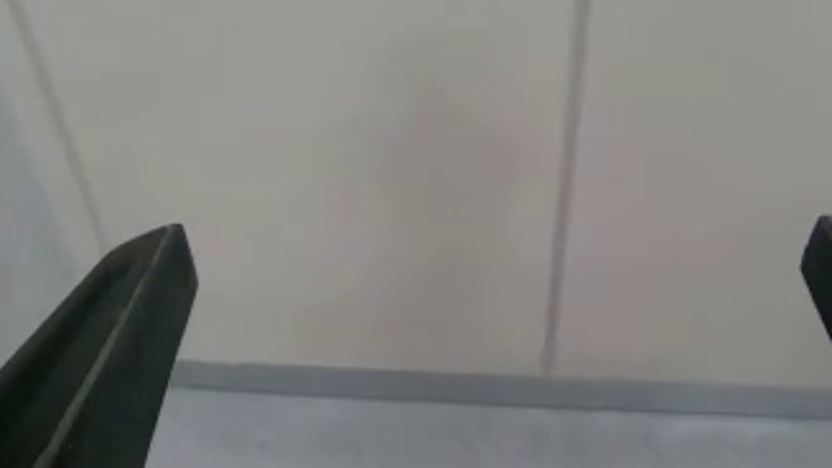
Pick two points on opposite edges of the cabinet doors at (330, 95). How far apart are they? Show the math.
Actual size ≈ 38.3 cm
Edge pixels: (62, 95), (566, 95)
Apparent size = 566 - 62 = 504 px
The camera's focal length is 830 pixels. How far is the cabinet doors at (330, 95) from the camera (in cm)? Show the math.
Depth = focal length × actual size / apparent size = 830 × 38.3 / 504 = 63.1 cm
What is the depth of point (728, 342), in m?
0.771
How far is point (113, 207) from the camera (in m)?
0.696
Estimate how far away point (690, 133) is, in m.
0.622
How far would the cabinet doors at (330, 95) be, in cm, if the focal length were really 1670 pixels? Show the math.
Depth = focal length × actual size / apparent size = 1670 × 38.3 / 504 = 126.9 cm
